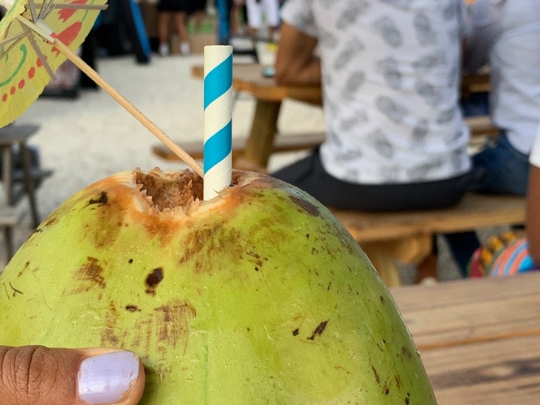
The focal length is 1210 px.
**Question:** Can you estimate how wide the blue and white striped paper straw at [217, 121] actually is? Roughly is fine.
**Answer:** 8 millimeters

